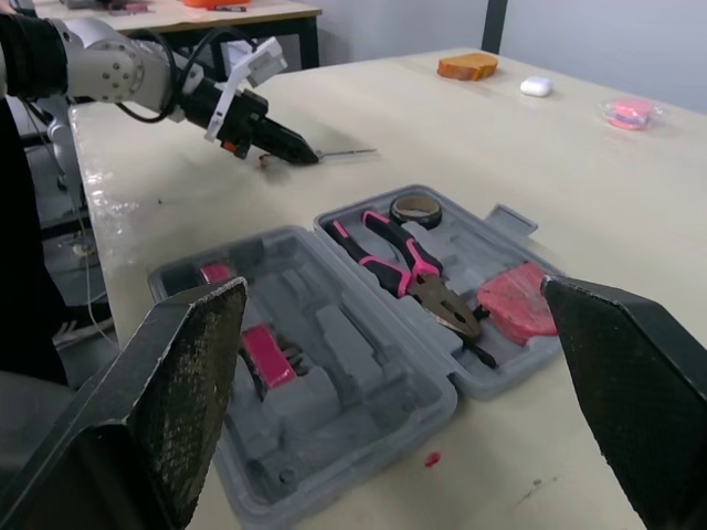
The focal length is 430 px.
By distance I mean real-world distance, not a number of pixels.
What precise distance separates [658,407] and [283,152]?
0.441m

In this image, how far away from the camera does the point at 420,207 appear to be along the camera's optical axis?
0.371 m

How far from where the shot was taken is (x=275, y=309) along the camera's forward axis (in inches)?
11.56

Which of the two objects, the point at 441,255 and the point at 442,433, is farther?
the point at 441,255

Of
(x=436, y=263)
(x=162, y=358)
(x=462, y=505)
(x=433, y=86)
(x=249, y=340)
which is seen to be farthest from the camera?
(x=433, y=86)

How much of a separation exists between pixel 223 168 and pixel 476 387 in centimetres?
37.5

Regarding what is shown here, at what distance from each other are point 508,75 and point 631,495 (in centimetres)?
86.0

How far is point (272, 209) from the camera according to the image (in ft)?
1.372

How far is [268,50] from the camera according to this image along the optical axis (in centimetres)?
41.1

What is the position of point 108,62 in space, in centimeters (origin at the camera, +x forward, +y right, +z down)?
(36.6, -20.8, -17.0)

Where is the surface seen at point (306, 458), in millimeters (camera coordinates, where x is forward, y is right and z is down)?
(212, -23, 96)

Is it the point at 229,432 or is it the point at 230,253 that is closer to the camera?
the point at 229,432

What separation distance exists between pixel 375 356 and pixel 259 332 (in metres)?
0.070

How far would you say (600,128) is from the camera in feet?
1.923

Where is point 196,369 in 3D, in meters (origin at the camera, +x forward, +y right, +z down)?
(0.072, -0.026, 0.018)

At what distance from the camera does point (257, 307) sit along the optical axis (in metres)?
0.285

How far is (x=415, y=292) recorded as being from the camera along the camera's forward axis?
11.38 inches

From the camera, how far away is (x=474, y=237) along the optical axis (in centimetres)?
34.7

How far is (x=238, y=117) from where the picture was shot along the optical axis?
0.423m

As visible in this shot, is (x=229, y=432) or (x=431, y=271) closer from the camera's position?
(x=229, y=432)

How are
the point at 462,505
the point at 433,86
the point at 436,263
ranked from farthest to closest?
the point at 433,86, the point at 436,263, the point at 462,505

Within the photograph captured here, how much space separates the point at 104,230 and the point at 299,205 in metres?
0.180

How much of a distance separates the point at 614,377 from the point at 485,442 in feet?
0.545
